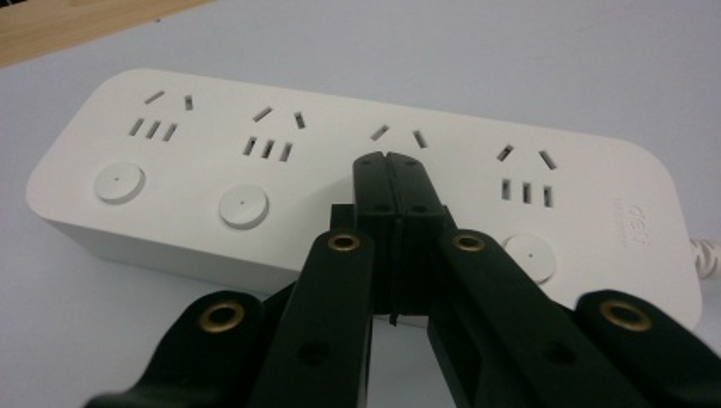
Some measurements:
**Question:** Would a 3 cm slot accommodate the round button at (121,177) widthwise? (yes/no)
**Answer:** Yes

